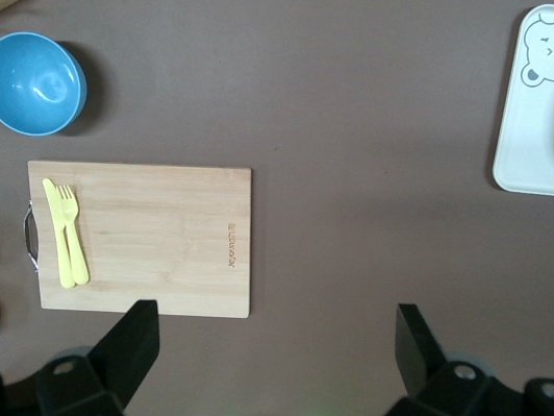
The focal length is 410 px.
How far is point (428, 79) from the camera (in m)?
0.58
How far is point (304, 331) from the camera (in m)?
0.65
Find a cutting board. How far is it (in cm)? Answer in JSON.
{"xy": [165, 230], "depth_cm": 60.9}
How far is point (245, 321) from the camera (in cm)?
64.8
